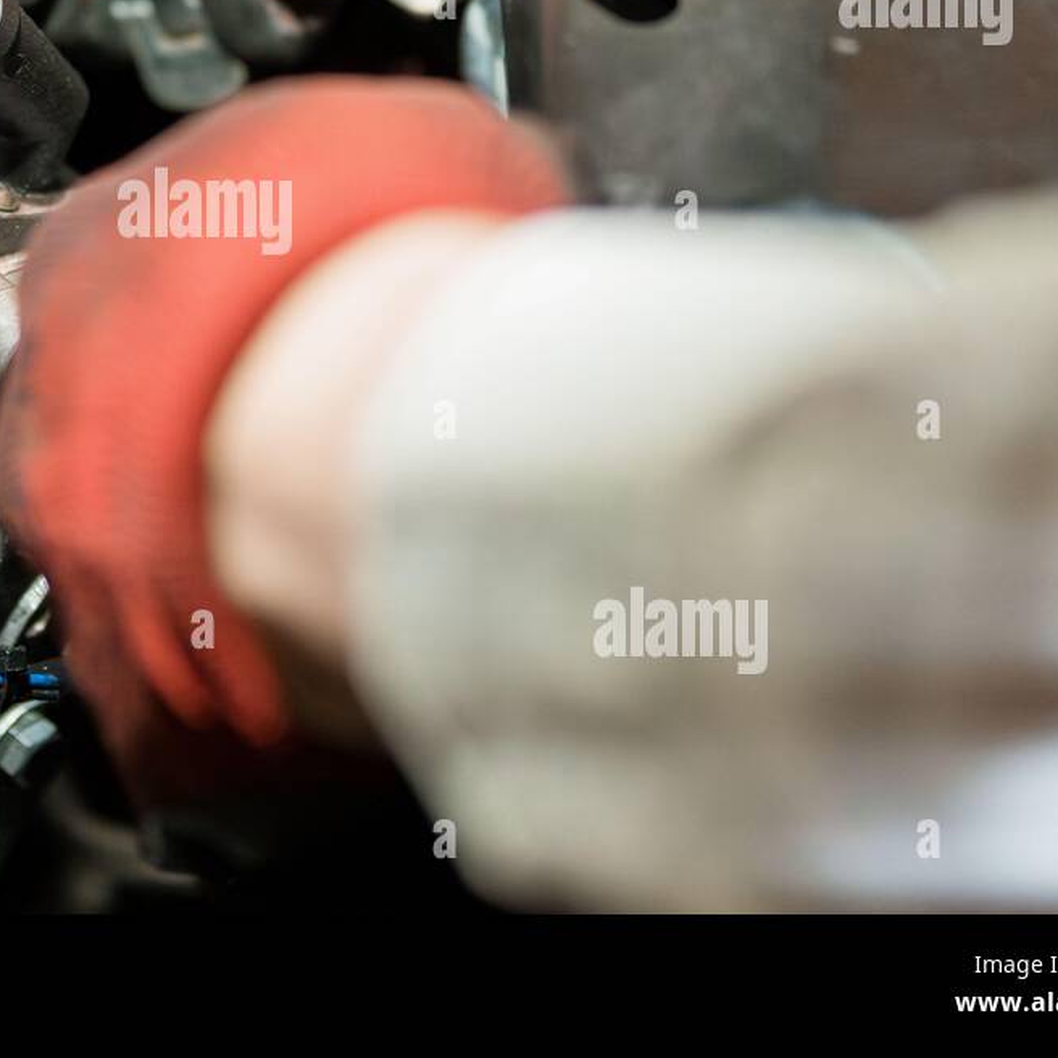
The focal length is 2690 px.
### Camera distance of the orange knitted glove seen at (170, 374)?
~379 mm

### Distance of the black hose end seen at (0, 79) from the lens?
~463 mm

